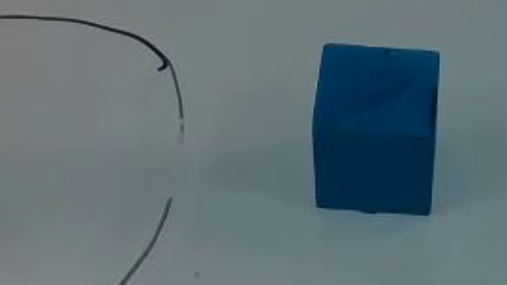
Quick one: is the blue cube under 5 inches wide?
[A] No [B] Yes
[B]
Compute the depth of the blue cube in camera coordinates.
[A] 10 inches [B] 17 inches [C] 6 inches
[B]
Estimate the actual length of the blue cube.
[A] 3 inches [B] 2 inches [C] 1 inch
[A]
